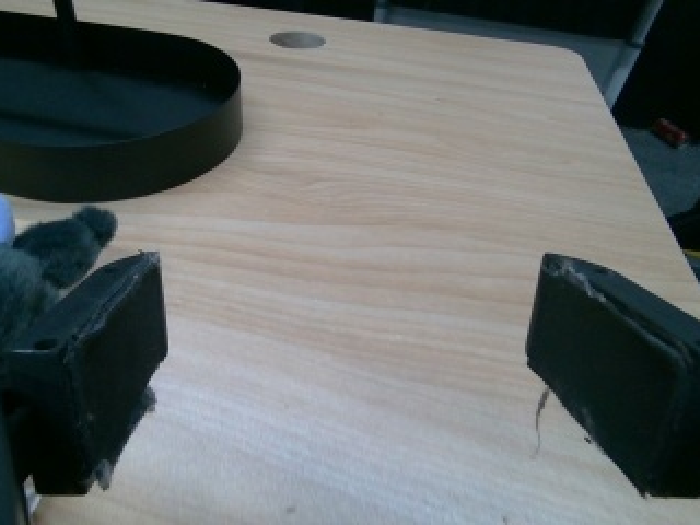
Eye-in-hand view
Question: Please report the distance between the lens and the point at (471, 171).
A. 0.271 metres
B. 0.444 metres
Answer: A

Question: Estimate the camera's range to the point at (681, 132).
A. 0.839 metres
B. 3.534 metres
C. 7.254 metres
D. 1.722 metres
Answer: D

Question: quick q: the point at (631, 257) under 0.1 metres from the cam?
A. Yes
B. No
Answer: B

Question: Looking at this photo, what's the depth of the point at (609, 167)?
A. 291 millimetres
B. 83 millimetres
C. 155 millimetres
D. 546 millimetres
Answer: A

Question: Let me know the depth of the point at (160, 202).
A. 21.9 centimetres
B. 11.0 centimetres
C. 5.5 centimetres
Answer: A

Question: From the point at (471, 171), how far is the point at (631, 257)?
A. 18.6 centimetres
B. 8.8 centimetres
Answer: B

